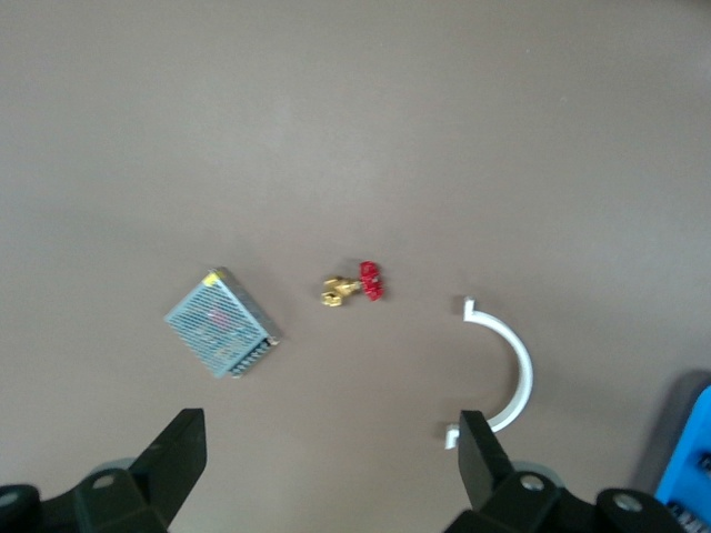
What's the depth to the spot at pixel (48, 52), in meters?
approx. 0.599m

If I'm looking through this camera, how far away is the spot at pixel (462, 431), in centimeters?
approx. 14.9cm

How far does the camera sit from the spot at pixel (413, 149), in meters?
approx. 0.542m

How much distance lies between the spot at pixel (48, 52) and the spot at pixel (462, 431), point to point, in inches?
approx. 29.3in

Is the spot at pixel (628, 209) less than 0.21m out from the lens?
no

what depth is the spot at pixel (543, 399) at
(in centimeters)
approx. 55.6cm

